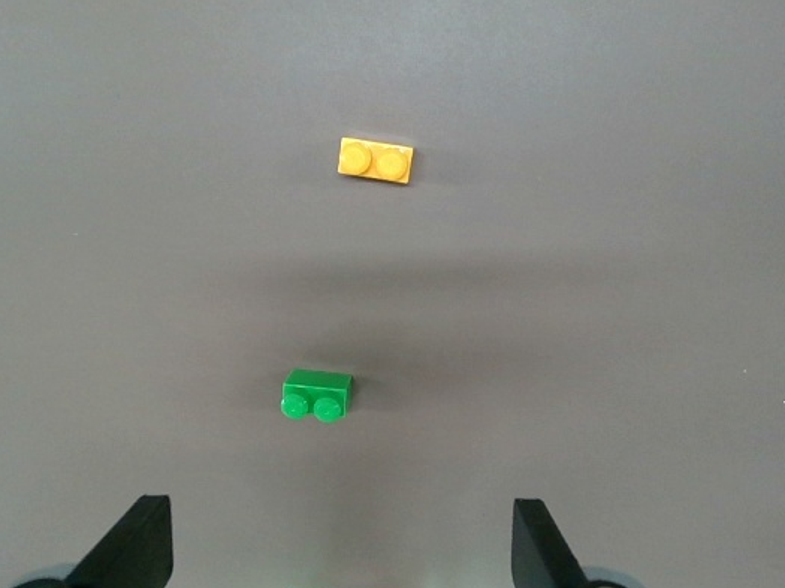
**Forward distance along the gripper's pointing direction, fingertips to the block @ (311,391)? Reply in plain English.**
Along the tool axis, the block @ (311,391) sits beyond the tool tip by 39.3 cm.

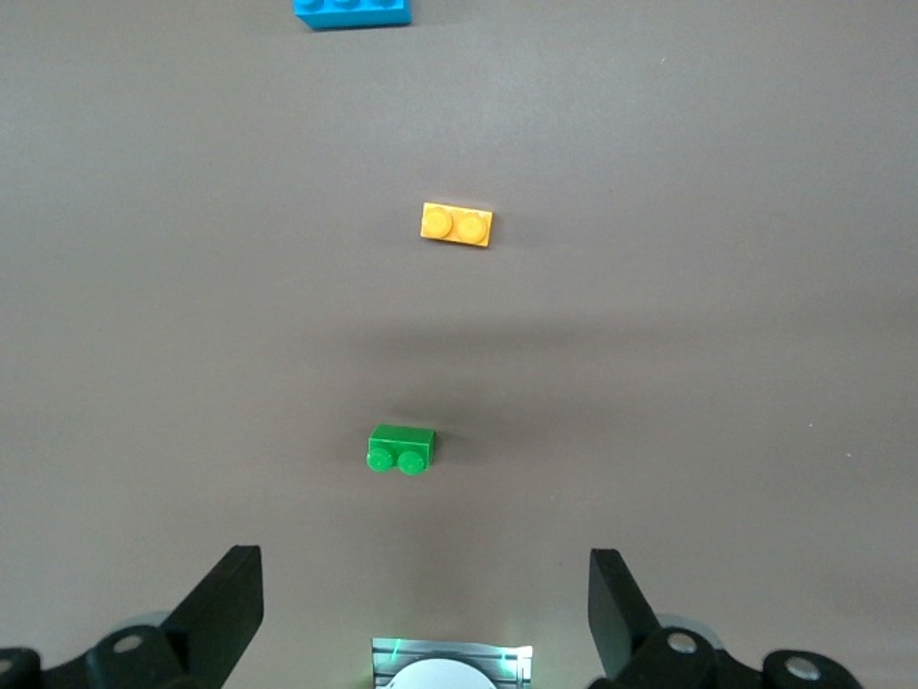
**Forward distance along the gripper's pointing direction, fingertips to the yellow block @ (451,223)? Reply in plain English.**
Along the tool axis, the yellow block @ (451,223) sits beyond the tool tip by 34.6 cm.

